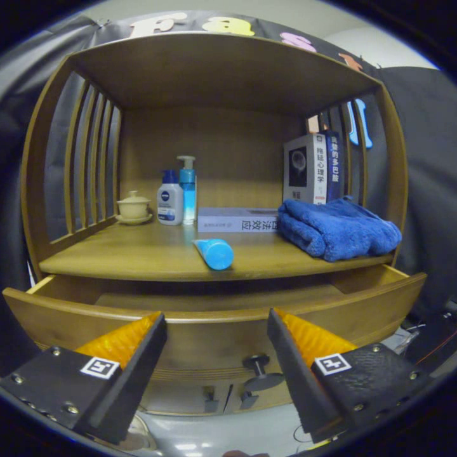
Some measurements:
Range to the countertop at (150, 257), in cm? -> 25.4
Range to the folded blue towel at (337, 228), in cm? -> 23.7
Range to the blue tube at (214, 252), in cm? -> 21.0
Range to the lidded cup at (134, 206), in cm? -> 43.4
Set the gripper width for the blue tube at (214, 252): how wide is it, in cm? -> 3.5
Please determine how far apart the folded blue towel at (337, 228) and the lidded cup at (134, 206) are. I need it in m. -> 0.401
